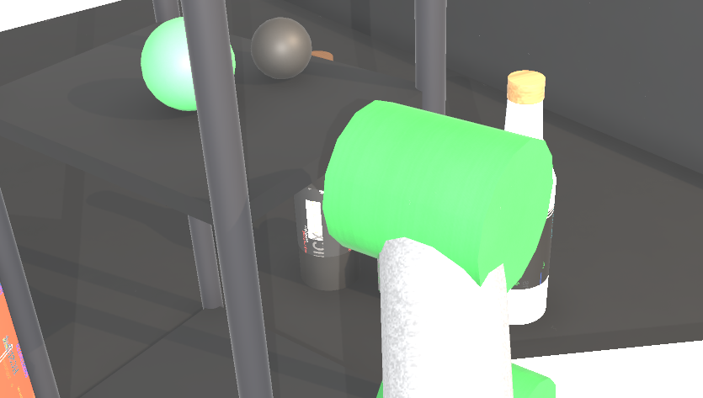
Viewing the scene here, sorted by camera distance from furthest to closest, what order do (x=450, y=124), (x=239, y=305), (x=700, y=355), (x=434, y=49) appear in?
(x=700, y=355), (x=434, y=49), (x=239, y=305), (x=450, y=124)

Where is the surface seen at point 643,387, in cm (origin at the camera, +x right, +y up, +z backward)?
(22.4, -14.4, -69.8)

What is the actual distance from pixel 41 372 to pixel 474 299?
17.17 inches

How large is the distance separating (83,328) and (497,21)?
682mm

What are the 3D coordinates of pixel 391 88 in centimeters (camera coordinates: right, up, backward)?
(2.5, 7.0, -58.0)

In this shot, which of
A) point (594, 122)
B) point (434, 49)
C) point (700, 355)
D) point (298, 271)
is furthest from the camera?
point (594, 122)

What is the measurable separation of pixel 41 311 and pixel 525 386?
548mm

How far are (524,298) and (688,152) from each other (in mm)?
361

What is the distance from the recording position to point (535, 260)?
2.612 ft

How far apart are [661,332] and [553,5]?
0.484 m

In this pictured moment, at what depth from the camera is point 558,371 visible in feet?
2.352

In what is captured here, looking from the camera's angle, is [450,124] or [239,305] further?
[239,305]

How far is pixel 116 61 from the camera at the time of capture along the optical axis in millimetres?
641

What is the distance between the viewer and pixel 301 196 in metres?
0.841

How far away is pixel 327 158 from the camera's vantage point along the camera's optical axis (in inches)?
20.18

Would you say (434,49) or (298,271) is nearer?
(434,49)

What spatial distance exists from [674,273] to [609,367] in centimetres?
21.1

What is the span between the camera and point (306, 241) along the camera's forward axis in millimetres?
867

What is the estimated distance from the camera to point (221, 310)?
847 millimetres

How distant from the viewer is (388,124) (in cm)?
41.4

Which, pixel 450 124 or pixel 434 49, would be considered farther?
pixel 434 49

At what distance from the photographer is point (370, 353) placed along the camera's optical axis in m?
0.806

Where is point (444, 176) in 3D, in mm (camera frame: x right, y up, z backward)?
(40, 10, -388)
